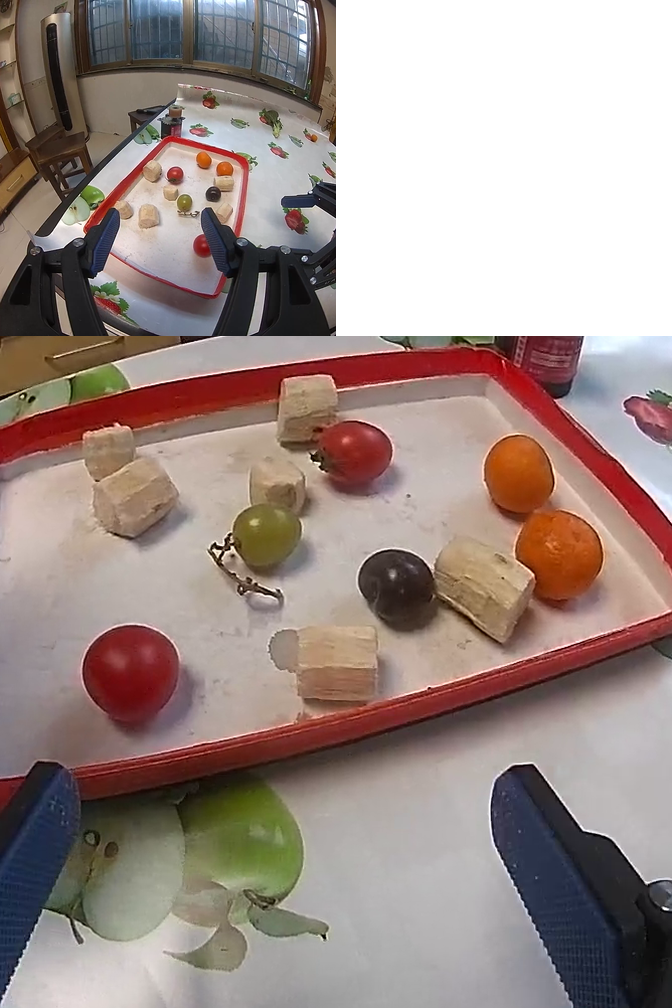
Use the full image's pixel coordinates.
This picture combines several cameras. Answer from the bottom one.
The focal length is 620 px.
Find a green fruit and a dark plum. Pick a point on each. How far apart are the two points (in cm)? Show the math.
Green fruit: pixel (266, 533), depth ≈ 24.1 cm
Dark plum: pixel (396, 587), depth ≈ 22.1 cm
Difference across the image ≈ 5.2 cm
Depth difference = 24.1 − 22.1 = 2.0 cm
Straight-line distance = √(difference across the image² + depth difference²) = √(5.2² + 2.0²) = 5.6 cm
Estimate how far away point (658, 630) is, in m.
0.202
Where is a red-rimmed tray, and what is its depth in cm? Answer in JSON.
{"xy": [316, 742], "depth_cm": 18.4}
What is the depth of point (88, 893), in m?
0.171
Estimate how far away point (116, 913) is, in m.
0.167
